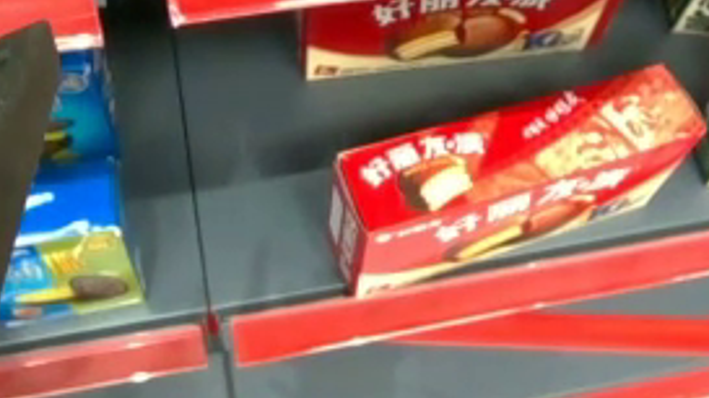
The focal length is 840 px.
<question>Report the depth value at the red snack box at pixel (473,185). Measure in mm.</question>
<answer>approximately 511 millimeters</answer>
